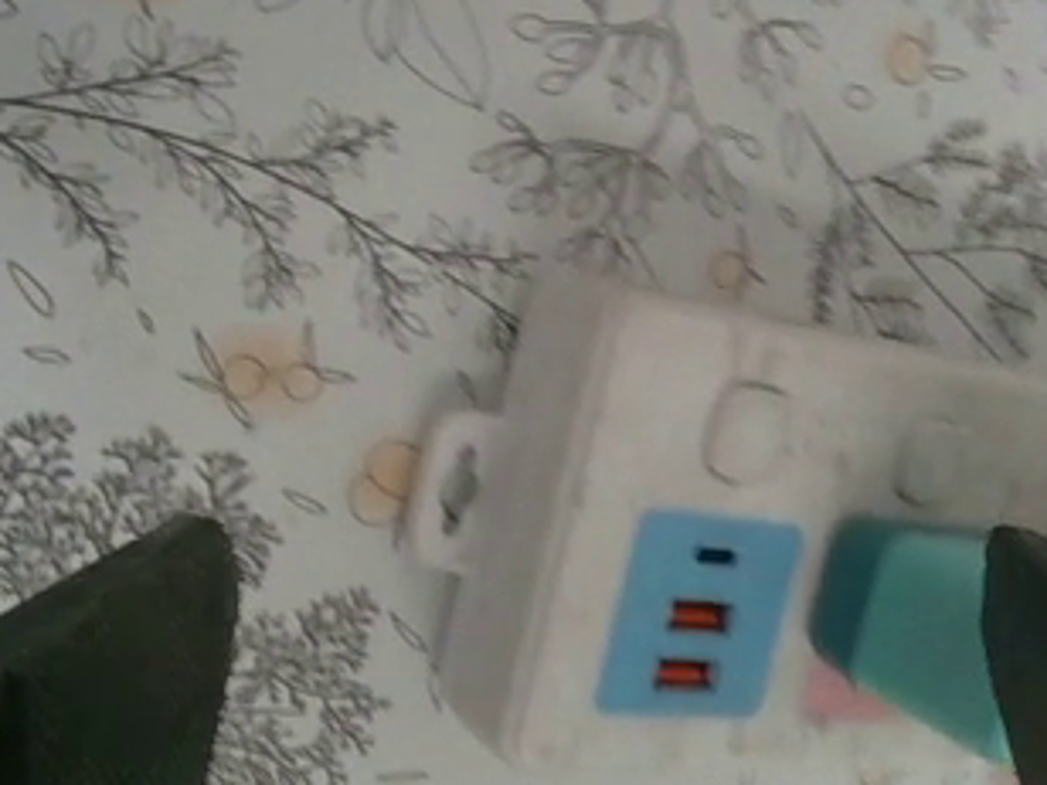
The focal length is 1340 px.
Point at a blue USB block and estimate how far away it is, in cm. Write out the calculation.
Location: (708, 589)
Edge pixels: (675, 715), (724, 518)
Size in the image = √((724 - 675)² + (715 - 518)²) = 203 px
Real size ≈ 3.4 cm
Depth = focal length · real size / size in the image = 1340 · 3.4 / 203 = 22.4 cm
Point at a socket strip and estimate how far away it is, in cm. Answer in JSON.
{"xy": [647, 402], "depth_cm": 20.4}
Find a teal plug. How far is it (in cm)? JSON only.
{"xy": [895, 616], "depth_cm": 21.6}
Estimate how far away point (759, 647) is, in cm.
22.6
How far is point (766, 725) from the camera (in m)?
0.230
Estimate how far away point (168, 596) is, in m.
0.126
